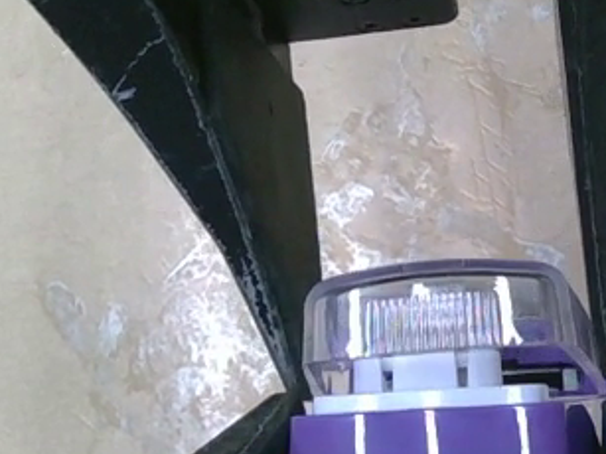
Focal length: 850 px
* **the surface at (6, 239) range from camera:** 37.6 cm
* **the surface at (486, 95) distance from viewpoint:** 34.1 cm
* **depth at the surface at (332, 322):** 12.2 cm
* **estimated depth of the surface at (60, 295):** 36.1 cm
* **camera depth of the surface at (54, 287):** 36.3 cm
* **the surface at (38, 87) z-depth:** 39.8 cm
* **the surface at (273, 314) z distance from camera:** 16.3 cm
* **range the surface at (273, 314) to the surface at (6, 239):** 24.0 cm
